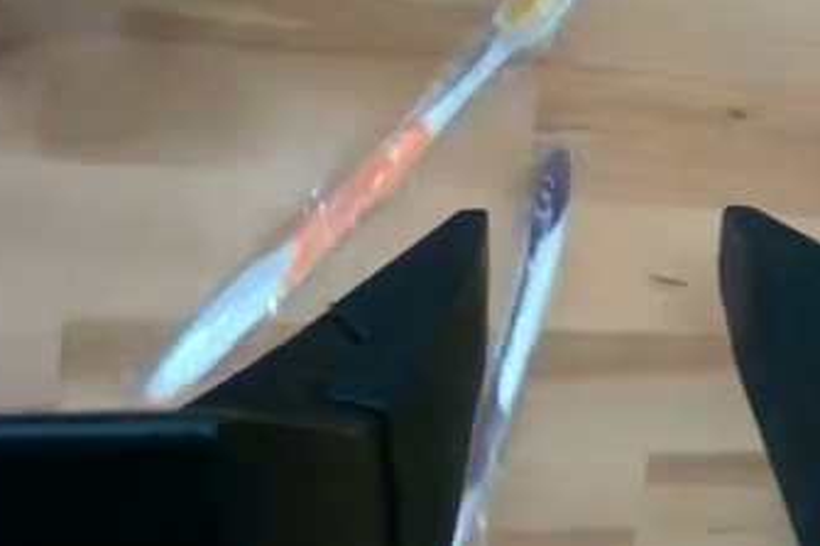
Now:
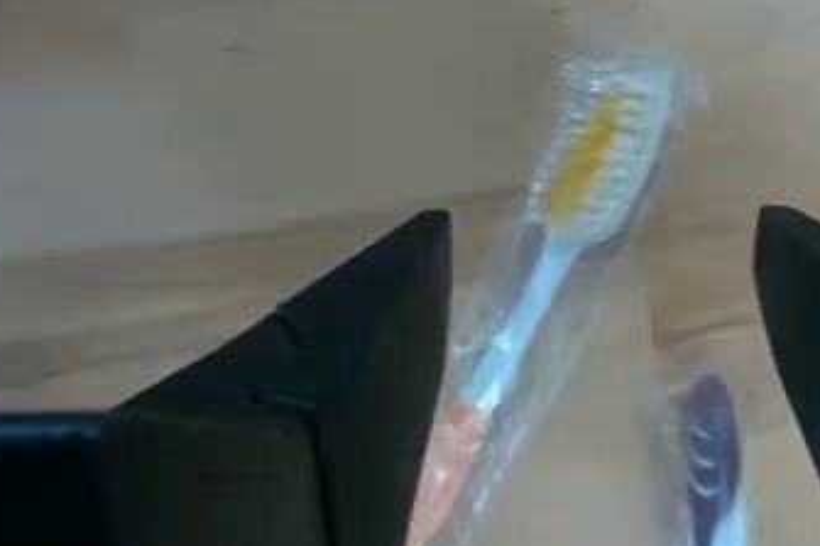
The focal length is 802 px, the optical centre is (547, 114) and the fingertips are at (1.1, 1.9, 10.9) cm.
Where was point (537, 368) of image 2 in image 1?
[468, 115]
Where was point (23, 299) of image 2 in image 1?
out of view
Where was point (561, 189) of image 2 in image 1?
[512, 13]
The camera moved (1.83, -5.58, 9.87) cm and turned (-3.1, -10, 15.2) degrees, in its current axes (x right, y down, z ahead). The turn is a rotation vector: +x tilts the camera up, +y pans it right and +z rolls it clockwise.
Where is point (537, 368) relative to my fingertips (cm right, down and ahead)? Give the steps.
Match in image 1: (468, 115)
Lens distortion: small
Corrected for the turn = (468, 115) rotated by (3.1, 10, -15.2) degrees = (604, 74)
Shift in y = 74 - 368 = -294 px
Pixels from centre = 74 - 114 = -40 px
Depth = (focal length * move down - pixels from centre * move ahead) / shift = (802 * (-5.58) - (-40) * 9.87) / (-294) = (-4475.16 - (-394.8)) / (-294) = -4080.36 / (-294) = 13.9 cm
Right of the camera = (x - centre x) * depth / focal length = (537 - 547) * 13.9 / 802 = -0.2 cm
Down from the camera = (y - centre y) * depth / focal length = (368 - 114) * 13.9 / 802 = 4.4 cm
From the fingertips = (right, down, depth) - fingertips = (-0.2, 4.4, 13.9) - (1.1, 1.9, 10.9) = (-1.3, 2.5, 3.0) cm
Between the fingers? no
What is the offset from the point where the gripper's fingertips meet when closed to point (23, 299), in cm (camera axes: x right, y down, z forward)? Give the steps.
Match in image 1: out of view, so can't triangulate
Depth ≈ 13.4 cm
Right of the camera = (x - centre x) * depth / focal length = (23 - 547) * 13.4 / 802 = -8.8 cm
Down from the camera = (y - centre y) * depth / focal length = (299 - 114) * 13.4 / 802 = 3.1 cm
From the fingertips = (right, down, depth) - fingertips = (-8.8, 3.1, 13.4) - (1.1, 1.9, 10.9) = (-9.9, 1.2, 2.5) cm
Between the fingers? no
